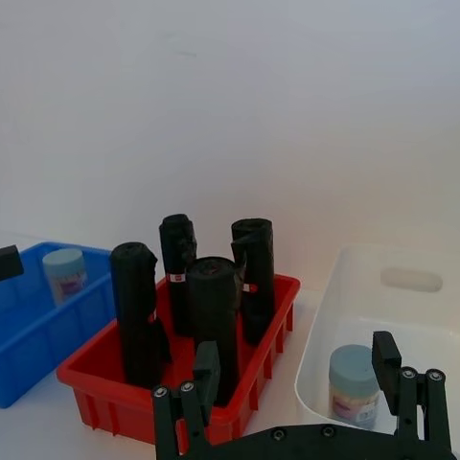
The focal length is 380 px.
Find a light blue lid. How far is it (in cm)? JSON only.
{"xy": [351, 369], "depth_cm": 33.3}
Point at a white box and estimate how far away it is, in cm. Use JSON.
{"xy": [455, 320], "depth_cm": 48.8}
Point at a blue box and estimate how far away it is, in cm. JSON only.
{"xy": [30, 334], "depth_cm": 39.5}
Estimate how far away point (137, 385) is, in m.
0.401
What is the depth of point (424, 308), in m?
0.501
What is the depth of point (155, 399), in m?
0.133
